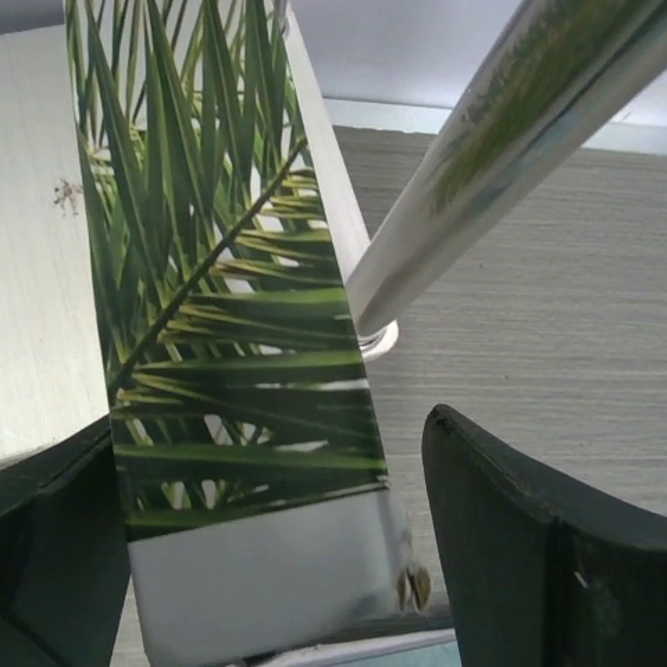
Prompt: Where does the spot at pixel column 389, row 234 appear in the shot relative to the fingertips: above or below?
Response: In the shot, the spot at pixel column 389, row 234 is above the fingertips.

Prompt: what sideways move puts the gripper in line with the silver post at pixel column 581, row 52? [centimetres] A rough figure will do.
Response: 5 centimetres right, more or less.

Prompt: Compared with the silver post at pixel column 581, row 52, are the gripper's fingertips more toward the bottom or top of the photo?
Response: The gripper's fingertips are nearer the bottom of the photo than the silver post at pixel column 581, row 52.

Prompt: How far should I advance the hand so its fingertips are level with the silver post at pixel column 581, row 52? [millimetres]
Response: 10 millimetres more.

